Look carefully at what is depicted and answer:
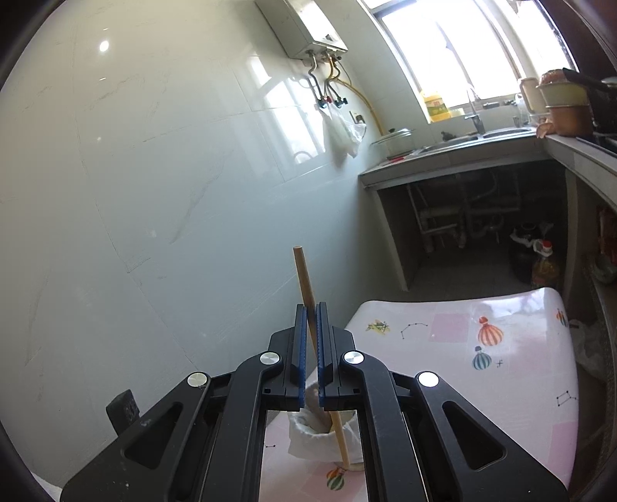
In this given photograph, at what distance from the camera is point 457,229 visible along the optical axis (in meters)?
1.373

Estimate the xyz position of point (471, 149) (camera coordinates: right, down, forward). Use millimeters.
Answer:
(640, -430, 748)

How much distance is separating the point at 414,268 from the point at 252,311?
1.162 metres

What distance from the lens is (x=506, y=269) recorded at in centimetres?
106.6

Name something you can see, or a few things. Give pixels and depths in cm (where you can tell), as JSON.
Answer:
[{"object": "wooden chopstick", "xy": [305, 282]}, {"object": "white bag", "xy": [309, 440], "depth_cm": 22.4}]

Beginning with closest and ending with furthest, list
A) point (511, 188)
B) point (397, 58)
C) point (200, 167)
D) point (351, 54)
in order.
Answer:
point (200, 167) → point (511, 188) → point (397, 58) → point (351, 54)

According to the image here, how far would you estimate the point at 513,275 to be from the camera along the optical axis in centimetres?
98.9

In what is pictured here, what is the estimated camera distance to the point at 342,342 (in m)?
0.090

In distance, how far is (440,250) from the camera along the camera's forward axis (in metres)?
1.563

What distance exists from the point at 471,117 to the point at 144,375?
1766 mm

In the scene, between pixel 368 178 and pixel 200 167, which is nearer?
pixel 200 167

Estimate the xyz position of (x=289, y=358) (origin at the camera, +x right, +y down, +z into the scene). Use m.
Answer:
(-0.009, 0.038, 0.081)

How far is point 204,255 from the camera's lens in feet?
1.967

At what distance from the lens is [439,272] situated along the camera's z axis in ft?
4.604

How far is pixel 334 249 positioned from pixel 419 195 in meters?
0.884

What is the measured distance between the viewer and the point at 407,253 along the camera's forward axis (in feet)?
4.582

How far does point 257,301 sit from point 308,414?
1.554ft

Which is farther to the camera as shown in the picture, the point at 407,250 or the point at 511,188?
the point at 407,250
